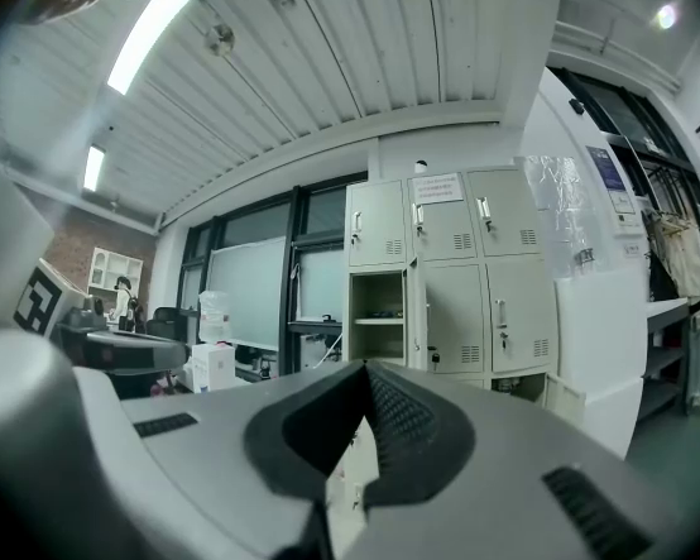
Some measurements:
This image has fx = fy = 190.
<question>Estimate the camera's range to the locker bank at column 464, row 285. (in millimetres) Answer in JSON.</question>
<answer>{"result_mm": 674}</answer>
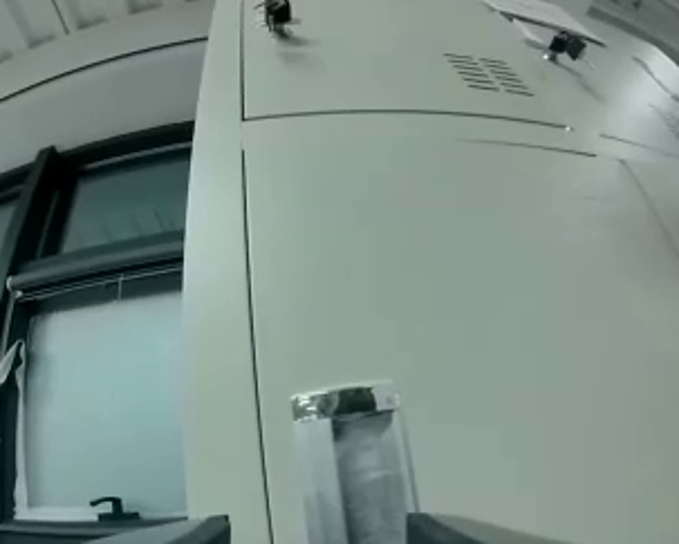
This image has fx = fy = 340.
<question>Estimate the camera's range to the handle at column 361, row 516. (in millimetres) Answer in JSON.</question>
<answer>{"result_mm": 103}</answer>
